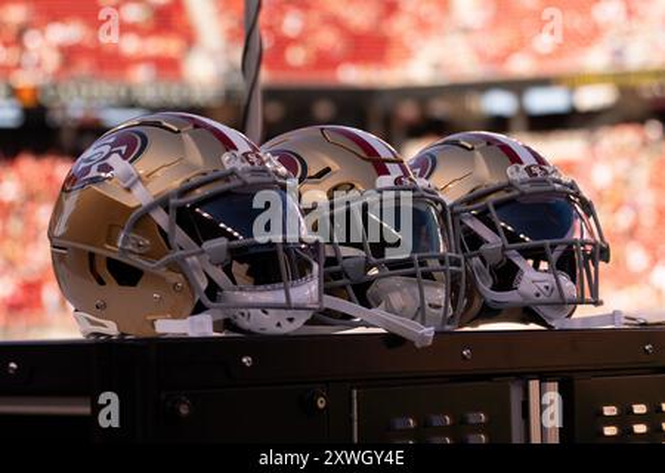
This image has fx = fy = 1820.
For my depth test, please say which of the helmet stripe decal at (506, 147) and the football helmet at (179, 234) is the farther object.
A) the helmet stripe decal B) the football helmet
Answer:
A
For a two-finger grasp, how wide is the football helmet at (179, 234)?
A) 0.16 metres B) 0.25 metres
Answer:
B
